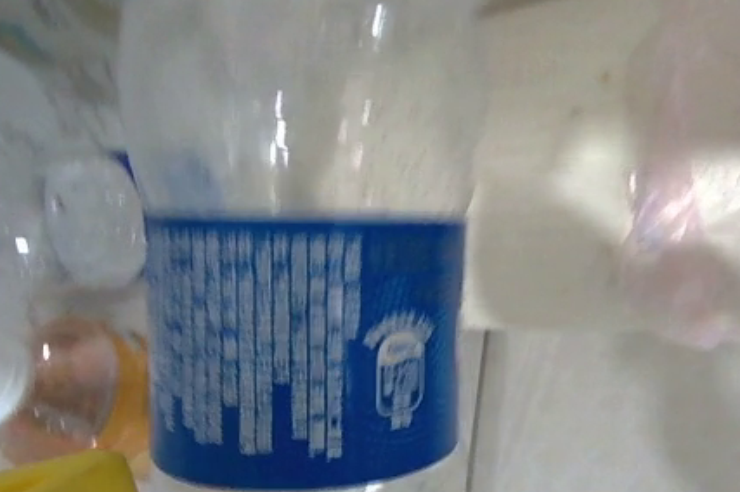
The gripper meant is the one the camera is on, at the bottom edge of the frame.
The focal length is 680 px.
How much higher or lower than the tool line is the bottle at (309, 317), as seen by the wrist camera (metres)?
0.022 m up.
Which way, and how far, should the hand shift sideways to be centered on the bottle at (309, 317) (metres)?
0.024 m to the left.
what depth is the bottle at (309, 317) at
In metres, please.
0.094 m.
